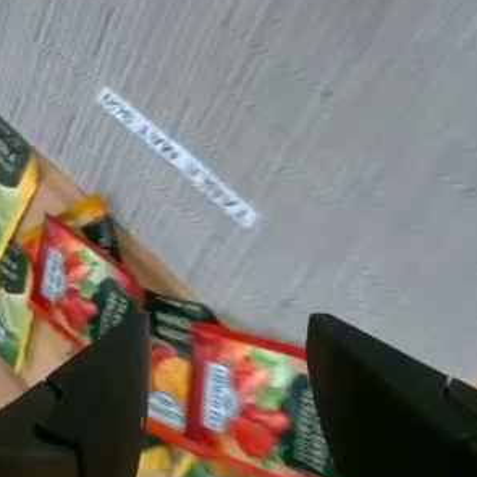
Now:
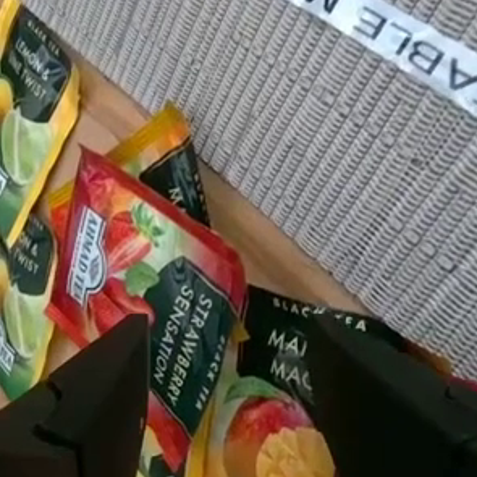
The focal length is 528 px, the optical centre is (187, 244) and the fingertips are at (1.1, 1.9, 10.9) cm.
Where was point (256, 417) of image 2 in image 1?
[154, 355]
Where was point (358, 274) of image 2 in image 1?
[194, 284]
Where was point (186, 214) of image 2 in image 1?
[109, 254]
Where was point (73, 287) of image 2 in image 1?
[46, 291]
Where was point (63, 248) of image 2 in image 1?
[37, 268]
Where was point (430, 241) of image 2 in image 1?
[222, 272]
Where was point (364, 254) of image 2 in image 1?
[195, 275]
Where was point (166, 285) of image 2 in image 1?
[103, 292]
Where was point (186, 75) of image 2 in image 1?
[103, 174]
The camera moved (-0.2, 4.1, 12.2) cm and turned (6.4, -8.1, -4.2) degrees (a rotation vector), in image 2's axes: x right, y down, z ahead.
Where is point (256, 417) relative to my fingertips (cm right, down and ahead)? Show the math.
Same point in image 1: (154, 355)
Lens distortion: small
Without the rotation = (154, 355) rotated by (-6.4, 8.1, 4.2) degrees = (218, 418)
Disparity in x = 218 - 256 = -38 px
Pixels from centre = 218 - 187 = 31 px
Depth = (focal length · move right - pixels from centre · move ahead) / disparity = (528 · (-0.2) - 31 · 12.2) / (-38) = (-105.6 - 378.2) / (-38) = -483.8 / (-38) = 12.7 cm
Right of the camera = (x - centre x) · depth / focal length = (256 - 187) · 12.7 / 528 = 1.7 cm
Down from the camera = (y - centre y) · depth / focal length = (417 - 244) · 12.7 / 528 = 4.2 cm
From the fingertips = (right, down, depth) - fingertips = (1.7, 4.2, 12.7) - (1.1, 1.9, 10.9) = (0.6, 2.3, 1.8) cm
Between the fingers? no
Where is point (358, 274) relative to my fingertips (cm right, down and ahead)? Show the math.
Same point in image 1: (194, 284)
Lens distortion: small
Without the rotation = (194, 284) rotated by (-6.4, 8.1, 4.2) degrees = (265, 348)
Disparity in x = 265 - 358 = -93 px
Pixels from centre = 265 - 187 = 78 px
Depth = (focal length · move right - pixels from centre · move ahead) / disparity = (528 · (-0.2) - 78 · 12.2) / (-93) = (-105.6 - 951.6) / (-93) = -1057.2 / (-93) = 11.4 cm
Right of the camera = (x - centre x) · depth / focal length = (358 - 187) · 11.4 / 528 = 3.7 cm
Down from the camera = (y - centre y) · depth / focal length = (274 - 244) · 11.4 / 528 = 0.6 cm
From the fingertips = (right, down, depth) - fingertips = (3.7, 0.6, 11.4) - (1.1, 1.9, 10.9) = (2.6, -1.3, 0.5) cm
Between the fingers? maybe
